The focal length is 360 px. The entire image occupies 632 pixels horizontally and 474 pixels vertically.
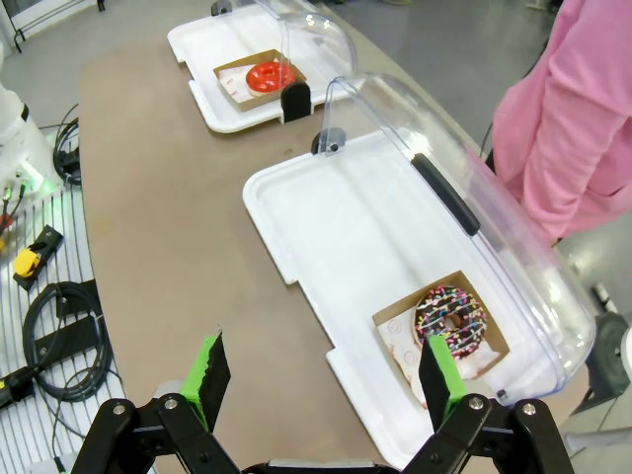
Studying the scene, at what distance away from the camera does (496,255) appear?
0.284 meters

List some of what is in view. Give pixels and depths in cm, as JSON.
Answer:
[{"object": "sprinkled donut", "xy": [451, 320], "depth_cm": 40.8}]

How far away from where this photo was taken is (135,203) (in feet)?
1.706

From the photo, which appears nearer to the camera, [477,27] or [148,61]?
[148,61]

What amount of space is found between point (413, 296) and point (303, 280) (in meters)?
0.139

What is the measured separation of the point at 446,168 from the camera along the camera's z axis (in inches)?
12.92

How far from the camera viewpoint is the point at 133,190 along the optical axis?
53.2 centimetres

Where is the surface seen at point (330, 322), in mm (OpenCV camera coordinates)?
(17, 96, 433)

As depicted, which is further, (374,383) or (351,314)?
(351,314)

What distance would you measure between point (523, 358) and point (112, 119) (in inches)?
32.61

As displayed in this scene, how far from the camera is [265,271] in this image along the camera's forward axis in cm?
47.6

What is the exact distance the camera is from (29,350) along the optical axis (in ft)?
1.677

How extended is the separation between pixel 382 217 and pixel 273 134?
0.788 ft

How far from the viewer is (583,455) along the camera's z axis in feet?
3.452

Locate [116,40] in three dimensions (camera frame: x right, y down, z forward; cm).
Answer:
(-165.7, -168.4, 228.8)

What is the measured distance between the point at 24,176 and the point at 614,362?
1.884 m

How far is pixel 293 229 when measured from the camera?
49.8cm

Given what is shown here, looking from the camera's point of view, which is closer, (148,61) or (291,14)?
(291,14)
